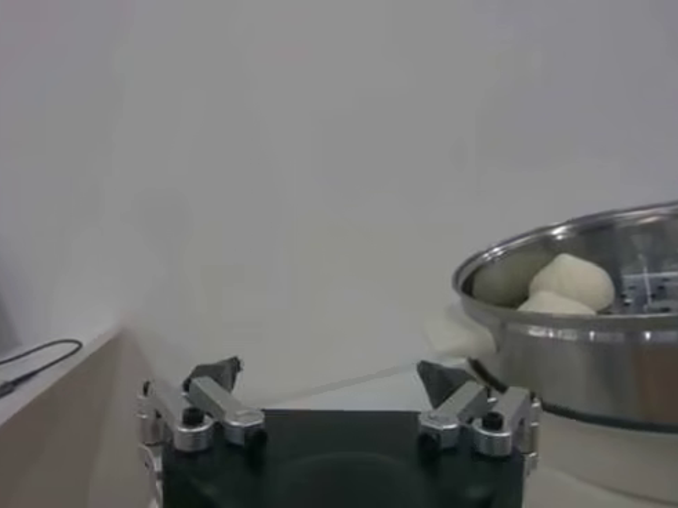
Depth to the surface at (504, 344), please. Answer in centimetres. Its depth is about 33.9 cm.
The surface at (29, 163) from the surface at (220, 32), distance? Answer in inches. I get 15.0 in.
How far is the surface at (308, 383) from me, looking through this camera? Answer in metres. About 0.758 m from the camera.
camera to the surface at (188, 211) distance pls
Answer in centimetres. Close to 72.5 cm.
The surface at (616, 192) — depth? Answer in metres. Roughly 0.716 m.
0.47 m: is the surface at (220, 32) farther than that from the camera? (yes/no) yes
